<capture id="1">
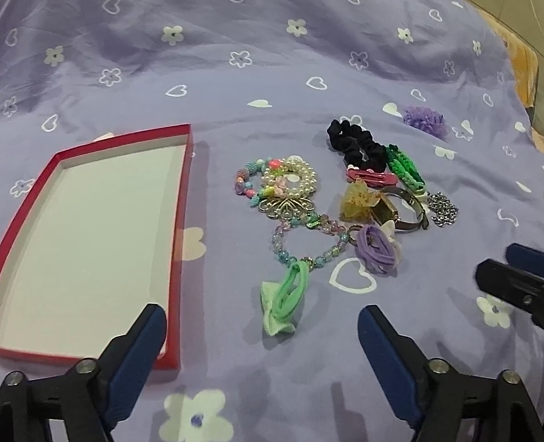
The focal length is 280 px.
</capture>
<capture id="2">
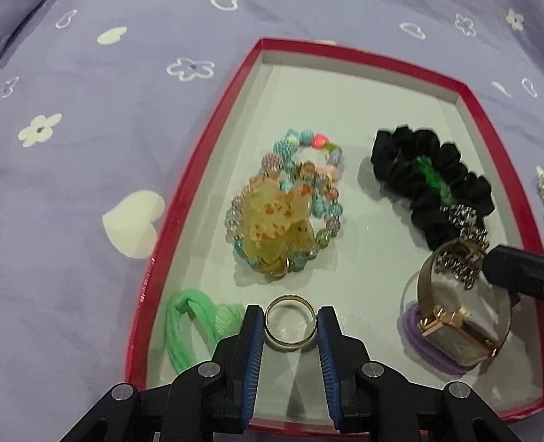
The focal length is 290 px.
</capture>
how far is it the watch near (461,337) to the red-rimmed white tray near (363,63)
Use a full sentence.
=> The distance separating the watch near (461,337) and the red-rimmed white tray near (363,63) is roughly 24.7 cm.
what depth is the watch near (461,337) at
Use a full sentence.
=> The distance between the lens and the watch near (461,337) is 9.8 cm.
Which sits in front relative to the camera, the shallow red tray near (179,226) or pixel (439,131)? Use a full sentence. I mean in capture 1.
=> Of the shallow red tray near (179,226) and pixel (439,131), nearest the camera position is the shallow red tray near (179,226).
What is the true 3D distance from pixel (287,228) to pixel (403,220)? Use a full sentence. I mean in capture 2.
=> Pixel (403,220) lies at a distance from pixel (287,228) of about 7.9 cm.
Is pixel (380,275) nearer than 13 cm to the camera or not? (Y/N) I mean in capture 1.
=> N
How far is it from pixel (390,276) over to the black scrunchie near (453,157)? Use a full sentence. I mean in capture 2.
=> A string stretched from pixel (390,276) to the black scrunchie near (453,157) would measure 8.5 cm.
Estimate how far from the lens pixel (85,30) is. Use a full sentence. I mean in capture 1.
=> Pixel (85,30) is at a depth of 35.2 cm.
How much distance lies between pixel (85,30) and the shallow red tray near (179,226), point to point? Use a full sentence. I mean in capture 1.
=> The Euclidean distance from pixel (85,30) to the shallow red tray near (179,226) measures 46.9 cm.
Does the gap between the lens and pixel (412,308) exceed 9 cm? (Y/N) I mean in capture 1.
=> Y
